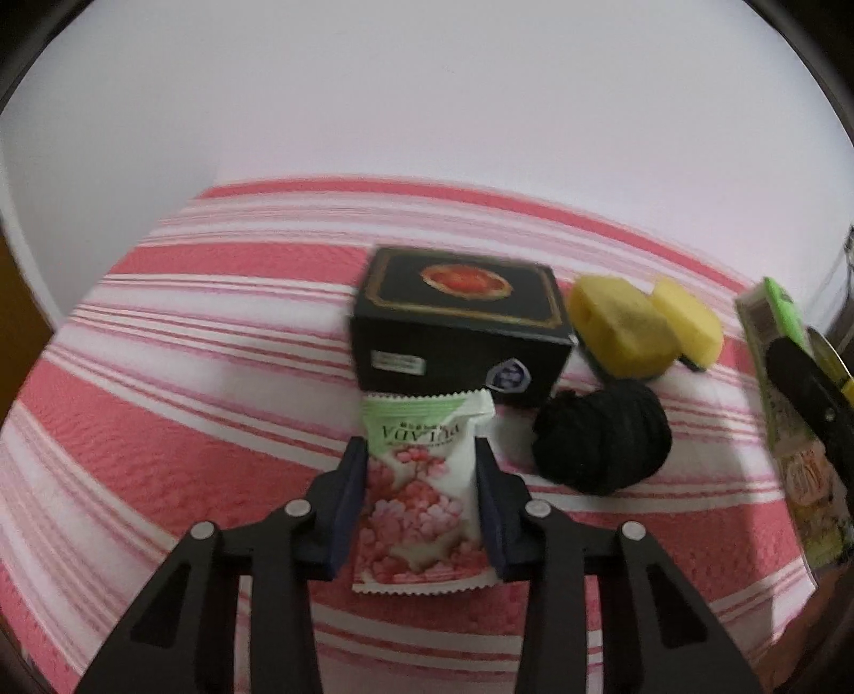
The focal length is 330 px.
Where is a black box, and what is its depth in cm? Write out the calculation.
Position in the image: (437, 321)
Opposite edges: (352, 315), (574, 338)
Apparent size = sqrt((574 - 352)**2 + (338 - 315)**2) = 223 px
True size ~ 8.8 cm
Depth = focal length * true size / apparent size = 330 * 8.8 / 223 = 13.0 cm
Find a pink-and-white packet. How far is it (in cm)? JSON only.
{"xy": [419, 526], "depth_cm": 9.8}
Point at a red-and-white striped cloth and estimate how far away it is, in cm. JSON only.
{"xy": [197, 388], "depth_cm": 15.2}
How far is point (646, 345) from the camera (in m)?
0.141
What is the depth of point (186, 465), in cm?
12.2
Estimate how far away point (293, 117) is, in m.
0.336
